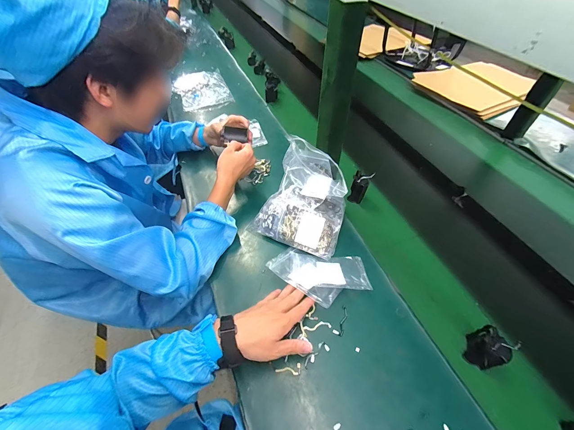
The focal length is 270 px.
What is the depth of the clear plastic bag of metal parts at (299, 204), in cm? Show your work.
Edges: (326, 154), (290, 246)
Real size ≈ 22.3 cm
Apparent size = √((326 − 290)² + (246 − 154)²) = 99 px
Distance from the camera = focal length × real size / apparent size = 270 × 22.3 / 99 = 60.8 cm
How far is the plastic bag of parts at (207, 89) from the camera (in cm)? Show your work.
Edges: (172, 91), (230, 91)
Real size ≈ 23.6 cm
Apparent size = 230 − 172 = 58 px
Distance from the camera = focal length × real size / apparent size = 270 × 23.6 / 58 = 109.9 cm
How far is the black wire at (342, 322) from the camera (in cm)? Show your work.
Edges: (346, 307), (339, 336)
Real size ≈ 5.6 cm
Apparent size = √((346 − 339)² + (336 − 307)²) = 30 px
Distance from the camera = focal length × real size / apparent size = 270 × 5.6 / 30 = 50.4 cm
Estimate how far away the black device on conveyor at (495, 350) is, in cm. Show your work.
Edges: (465, 334), (508, 363)
Real size ≈ 8.7 cm
Apparent size = √((508 − 465)² + (363 − 334)²) = 52 px
Distance from the camera = focal length × real size / apparent size = 270 × 8.7 / 52 = 45.2 cm
